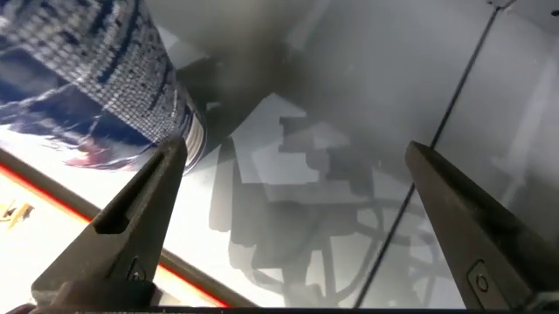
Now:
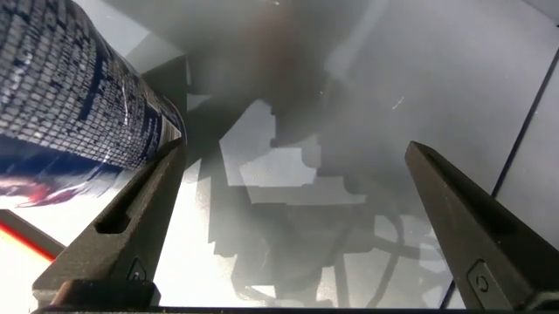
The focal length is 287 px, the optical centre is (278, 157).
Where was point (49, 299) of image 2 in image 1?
on the gripper
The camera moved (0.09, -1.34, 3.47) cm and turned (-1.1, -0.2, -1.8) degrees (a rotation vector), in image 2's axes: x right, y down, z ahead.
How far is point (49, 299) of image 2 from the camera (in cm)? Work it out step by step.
In image 1: it moves with the camera, so can't triangulate
Depth ≈ 6.1 cm
